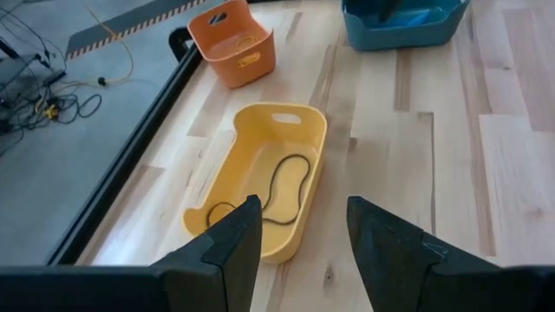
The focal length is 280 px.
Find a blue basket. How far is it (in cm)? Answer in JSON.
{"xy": [409, 29], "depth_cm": 35.3}
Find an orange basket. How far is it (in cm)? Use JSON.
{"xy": [234, 42], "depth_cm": 48.5}
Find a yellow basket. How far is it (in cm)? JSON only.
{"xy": [280, 129], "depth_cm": 31.8}
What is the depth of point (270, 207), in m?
0.290
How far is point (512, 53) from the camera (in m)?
0.336
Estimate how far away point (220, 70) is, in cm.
38.5
